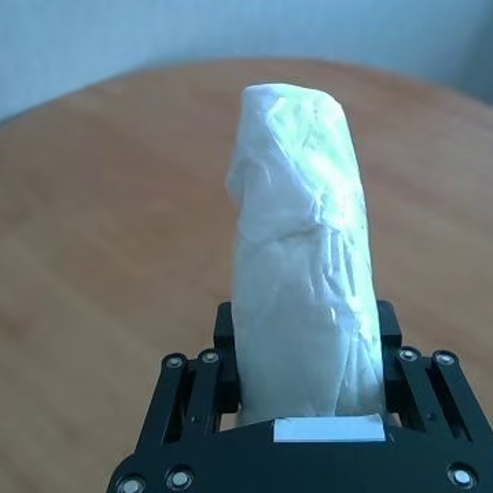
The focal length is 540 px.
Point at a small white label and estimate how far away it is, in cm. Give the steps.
Location: (363, 427)
Endpoints: (275, 428), (383, 428)
Size in the image = 383 - 275 = 108 px
Actual size ≈ 2.2 cm
Depth = focal length * actual size / size in the image = 540 * 2.2 / 108 = 11.0 cm
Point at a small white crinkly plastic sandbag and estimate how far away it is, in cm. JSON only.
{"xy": [304, 301], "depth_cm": 14.3}
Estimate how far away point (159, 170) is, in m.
0.430
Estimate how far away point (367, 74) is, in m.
0.530
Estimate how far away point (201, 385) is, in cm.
13.5
